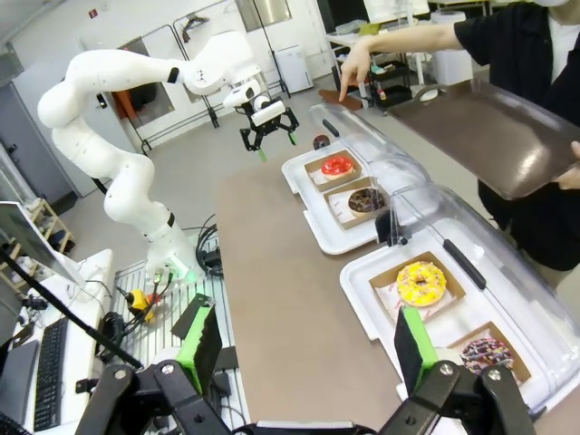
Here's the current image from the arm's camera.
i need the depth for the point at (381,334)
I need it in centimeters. around 55.9 centimeters
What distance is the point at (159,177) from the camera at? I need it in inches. around 127.3 inches
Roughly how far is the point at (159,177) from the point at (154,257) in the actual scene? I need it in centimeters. around 249.5 centimeters
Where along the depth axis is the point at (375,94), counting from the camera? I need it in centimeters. around 292.2 centimeters
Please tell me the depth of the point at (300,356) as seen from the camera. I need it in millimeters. around 586 millimeters
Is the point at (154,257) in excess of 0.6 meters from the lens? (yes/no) yes
